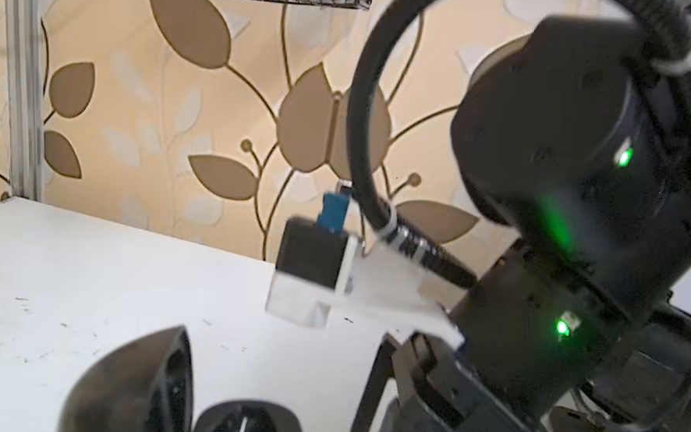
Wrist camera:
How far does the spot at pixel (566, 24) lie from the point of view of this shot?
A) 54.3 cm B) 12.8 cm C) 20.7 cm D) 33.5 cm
C) 20.7 cm
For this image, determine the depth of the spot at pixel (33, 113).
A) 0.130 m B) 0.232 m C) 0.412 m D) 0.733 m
D) 0.733 m
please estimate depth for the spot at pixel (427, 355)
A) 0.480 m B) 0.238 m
B) 0.238 m
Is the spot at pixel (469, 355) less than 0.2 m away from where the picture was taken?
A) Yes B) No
B) No
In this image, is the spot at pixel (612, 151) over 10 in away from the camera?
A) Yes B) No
B) No
